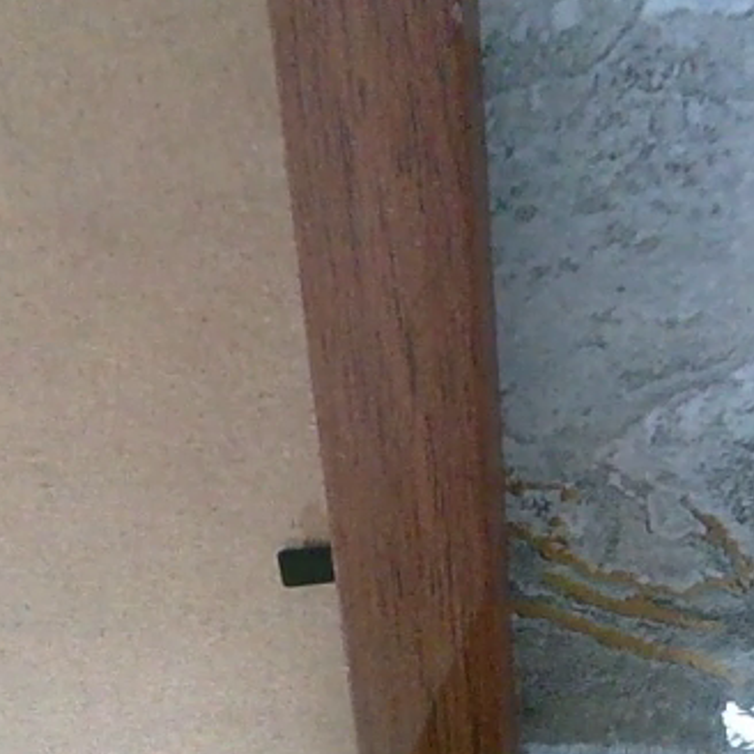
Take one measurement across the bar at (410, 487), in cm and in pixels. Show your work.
Actual size ~ 1.7 cm
Opposite edges: (324, 492), (501, 482)
Size in the image = sqrt((501 - 324)**2 + (492 - 482)**2) = 177 px
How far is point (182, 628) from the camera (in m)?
0.106
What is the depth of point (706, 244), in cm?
8.4
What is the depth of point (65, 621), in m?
0.108
